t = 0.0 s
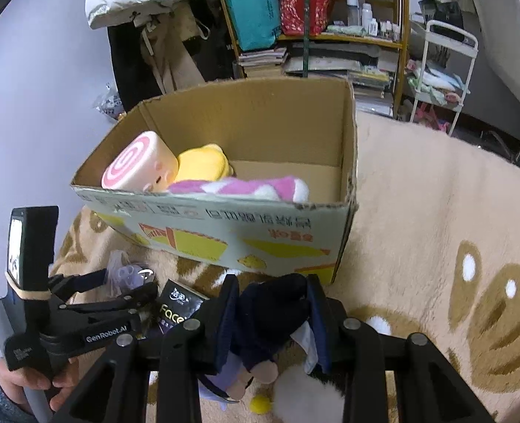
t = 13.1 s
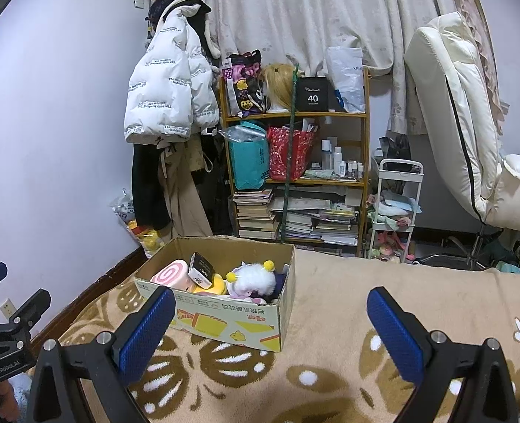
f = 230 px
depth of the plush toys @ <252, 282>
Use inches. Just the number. 12.7
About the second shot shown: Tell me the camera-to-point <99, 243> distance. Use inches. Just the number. 41.3
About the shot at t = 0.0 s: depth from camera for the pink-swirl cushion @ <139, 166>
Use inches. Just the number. 7.5
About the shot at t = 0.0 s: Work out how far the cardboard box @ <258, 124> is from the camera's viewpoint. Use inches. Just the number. 9.3
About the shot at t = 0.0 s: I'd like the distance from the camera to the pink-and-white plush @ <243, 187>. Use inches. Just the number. 5.2
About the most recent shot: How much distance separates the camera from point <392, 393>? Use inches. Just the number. 7.9
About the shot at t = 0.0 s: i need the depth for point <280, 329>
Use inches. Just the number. 3.6
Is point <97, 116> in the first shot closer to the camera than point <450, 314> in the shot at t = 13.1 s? no
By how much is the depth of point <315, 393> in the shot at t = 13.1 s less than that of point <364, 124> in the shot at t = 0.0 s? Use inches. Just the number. 2.9
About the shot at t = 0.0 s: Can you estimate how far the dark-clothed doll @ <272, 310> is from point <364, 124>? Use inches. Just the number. 12.3
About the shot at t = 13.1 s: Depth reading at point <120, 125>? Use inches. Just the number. 42.4
